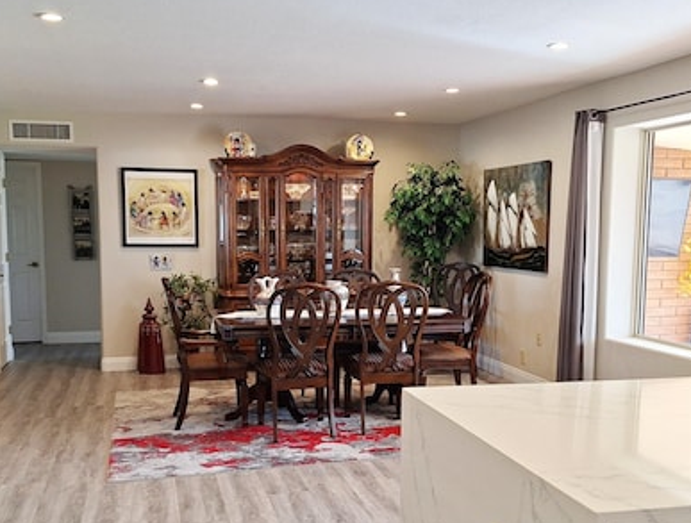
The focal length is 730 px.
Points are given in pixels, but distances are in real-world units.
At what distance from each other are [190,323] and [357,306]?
2505 mm

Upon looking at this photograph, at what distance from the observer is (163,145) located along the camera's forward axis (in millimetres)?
6926

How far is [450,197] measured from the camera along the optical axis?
23.1 feet

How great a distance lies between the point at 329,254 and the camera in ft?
22.9

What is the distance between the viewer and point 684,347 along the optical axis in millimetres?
4824

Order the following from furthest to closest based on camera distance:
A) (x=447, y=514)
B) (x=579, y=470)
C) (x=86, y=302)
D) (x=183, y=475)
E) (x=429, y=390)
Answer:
(x=86, y=302) → (x=183, y=475) → (x=429, y=390) → (x=447, y=514) → (x=579, y=470)

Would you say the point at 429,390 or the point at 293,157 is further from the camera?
the point at 293,157

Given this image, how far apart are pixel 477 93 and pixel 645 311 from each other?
2.09m

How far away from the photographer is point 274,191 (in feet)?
22.4

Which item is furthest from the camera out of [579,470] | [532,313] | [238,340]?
[532,313]

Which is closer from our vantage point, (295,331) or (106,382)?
(295,331)

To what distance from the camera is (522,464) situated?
1.48m

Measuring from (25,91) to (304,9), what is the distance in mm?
3124

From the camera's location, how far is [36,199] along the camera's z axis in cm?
855

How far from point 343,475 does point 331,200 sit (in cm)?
344

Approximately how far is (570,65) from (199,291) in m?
3.83

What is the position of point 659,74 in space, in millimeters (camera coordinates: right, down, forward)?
(1987, -1180, 4773)

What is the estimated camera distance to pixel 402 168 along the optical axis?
24.6 feet

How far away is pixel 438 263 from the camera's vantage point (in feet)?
23.9

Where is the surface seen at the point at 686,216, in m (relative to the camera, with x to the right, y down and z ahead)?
(2.32, -0.30, 5.07)

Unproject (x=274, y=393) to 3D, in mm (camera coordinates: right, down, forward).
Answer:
(-446, 825, 4519)

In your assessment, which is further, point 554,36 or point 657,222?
point 657,222

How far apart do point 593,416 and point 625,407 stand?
17cm
